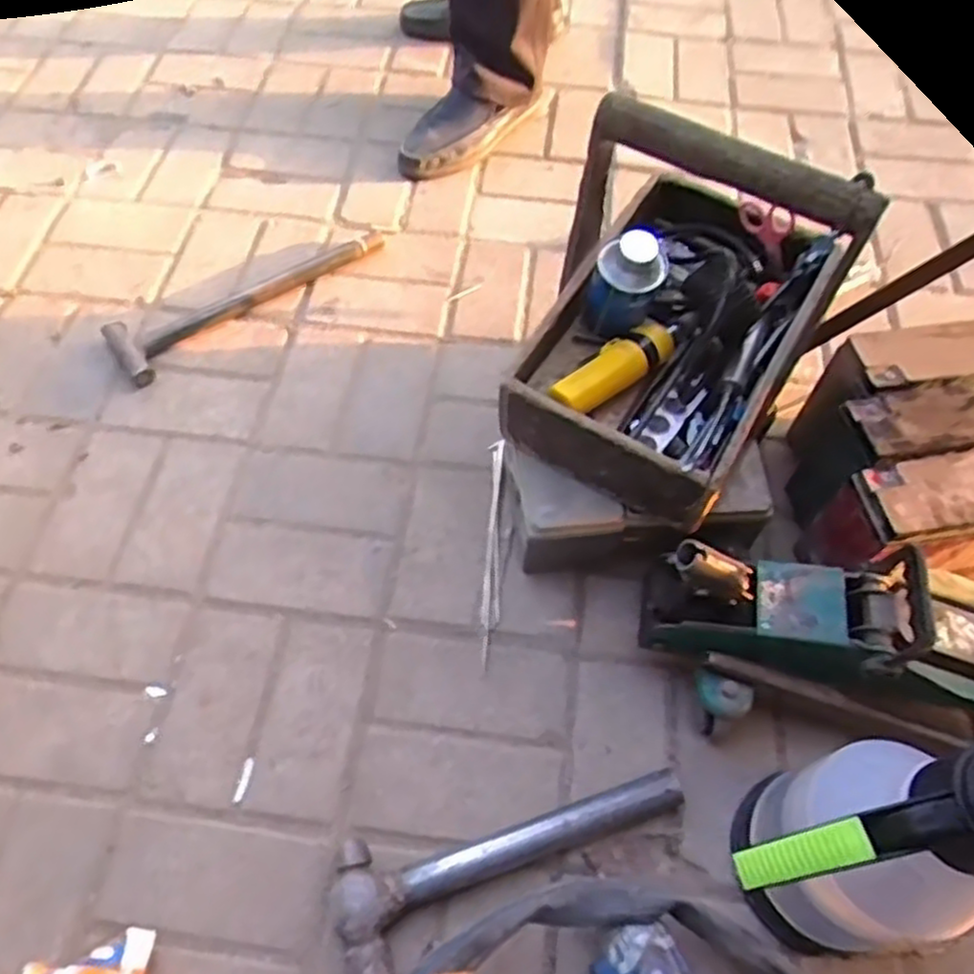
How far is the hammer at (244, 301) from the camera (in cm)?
102.5
